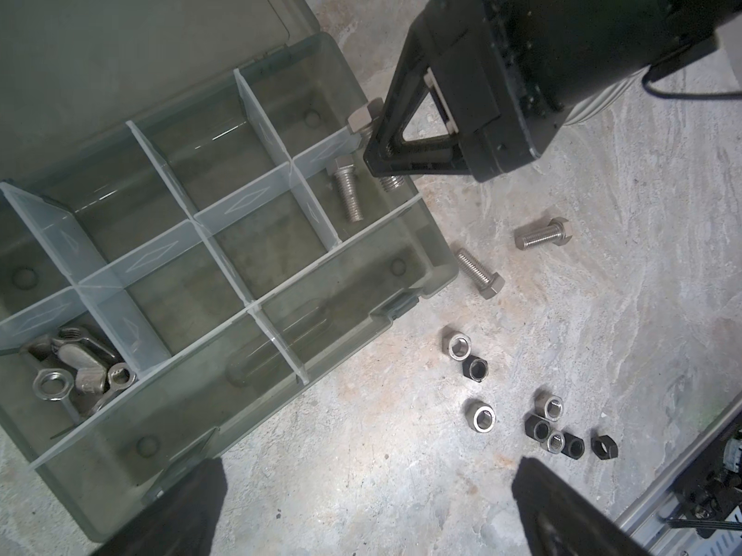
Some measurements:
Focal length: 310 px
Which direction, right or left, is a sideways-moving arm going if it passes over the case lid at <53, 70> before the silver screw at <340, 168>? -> right
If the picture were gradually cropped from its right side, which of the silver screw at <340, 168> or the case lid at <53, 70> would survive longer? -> the case lid
